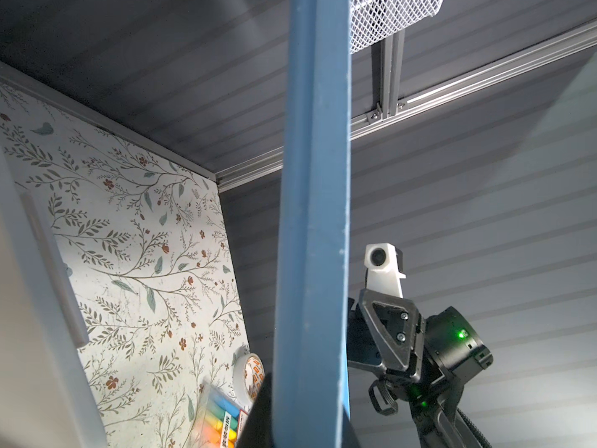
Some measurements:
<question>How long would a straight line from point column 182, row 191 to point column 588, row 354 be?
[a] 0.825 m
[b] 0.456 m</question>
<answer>a</answer>
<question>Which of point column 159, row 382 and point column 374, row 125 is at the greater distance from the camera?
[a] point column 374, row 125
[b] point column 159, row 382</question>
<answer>a</answer>
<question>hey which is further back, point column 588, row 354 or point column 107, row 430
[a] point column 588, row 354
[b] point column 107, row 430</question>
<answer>a</answer>
